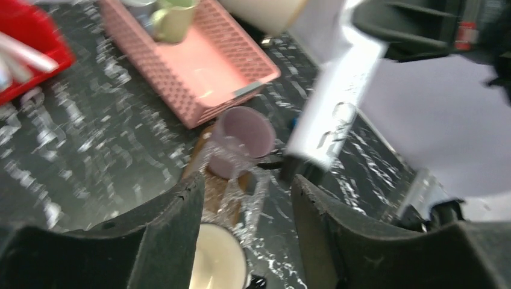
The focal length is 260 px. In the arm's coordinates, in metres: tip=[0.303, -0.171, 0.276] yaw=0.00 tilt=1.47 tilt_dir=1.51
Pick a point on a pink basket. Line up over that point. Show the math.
Pink basket: pixel (208, 72)
Where the gripper would land: (159, 256)
Gap right in the picture ≈ 0.032 m
Gap up in the picture ≈ 0.365 m
Picture right, in the arm's axes = (cos(yaw), sin(yaw)) = (cos(0.00), sin(0.00)) = (1.000, 0.000)
Picture up, in the arm's axes = (-sin(yaw), cos(yaw)) = (0.000, 1.000)
Move = gap right × picture right + gap up × picture up = 0.032 × (1.000, 0.000) + 0.365 × (0.000, 1.000) = (0.032, 0.365) m
New position = tip + move = (0.303, -0.171) + (0.032, 0.365) = (0.335, 0.194) m
Length of the move = √(0.032² + 0.365²) = 0.366 m
Lined up before moving (within 0.02 m)? 0.366 ≥ 0.02, so no
